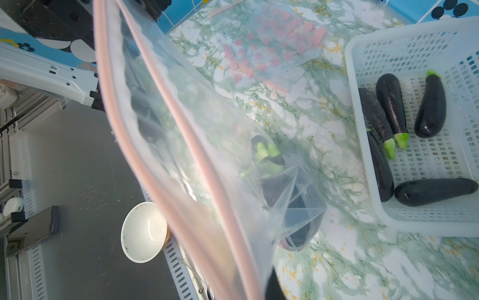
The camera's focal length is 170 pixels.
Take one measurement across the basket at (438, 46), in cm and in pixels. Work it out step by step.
True span ≈ 36.2 cm
Opposite edges: (412, 24), (412, 231)
Span in pixels = 231 − 24 = 207 px
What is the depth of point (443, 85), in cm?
37.8
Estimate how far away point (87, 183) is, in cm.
50.3
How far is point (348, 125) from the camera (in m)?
0.407
